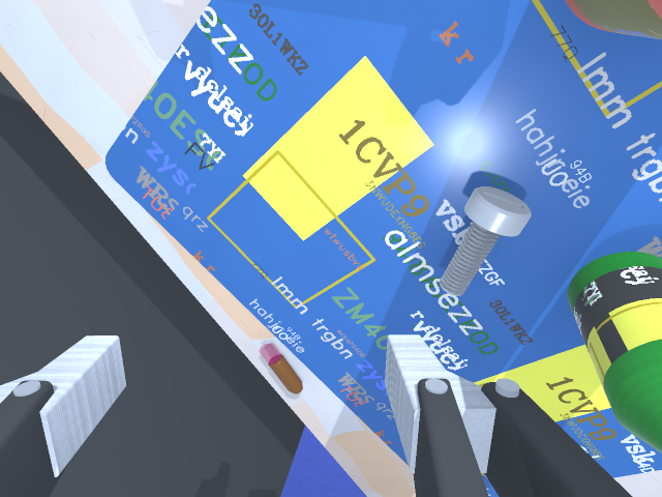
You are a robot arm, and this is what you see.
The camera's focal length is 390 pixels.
Q1. Depth-wise, the bolt near [479, 240] or pixel [27, 247]: which comes first?
A1. The bolt near [479, 240]

Q2. From where this photo was taken, how far away is the plug near [281, 368]?
A2. Approx. 320 mm

Q3. depth of pixel [87, 59] relative to pixel [467, 41], how much more
A3. Approx. 52 mm

Q4. Who is nearer to the camera, pixel [171, 133] or pixel [623, 50]?
A4. Pixel [623, 50]

Q5. Kindly provide the distance between the bolt near [479, 240] and the plug near [281, 368].
A5. Approx. 190 mm

